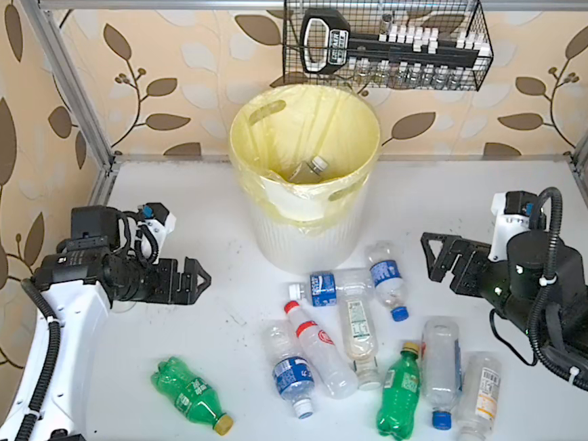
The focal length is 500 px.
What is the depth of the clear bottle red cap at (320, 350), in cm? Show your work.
True span: about 20.7 cm
Edges: (294, 300), (346, 400)
Apparent span = sqrt((346 - 294)^2 + (400 - 300)^2) = 113 px
Depth = focal length * true span / apparent span = 500 * 20.7 / 113 = 91.6 cm
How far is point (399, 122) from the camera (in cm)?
118.0
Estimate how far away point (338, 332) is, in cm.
93.2
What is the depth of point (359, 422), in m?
0.836
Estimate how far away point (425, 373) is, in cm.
86.0
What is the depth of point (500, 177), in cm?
120.5
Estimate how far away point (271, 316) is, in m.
0.958
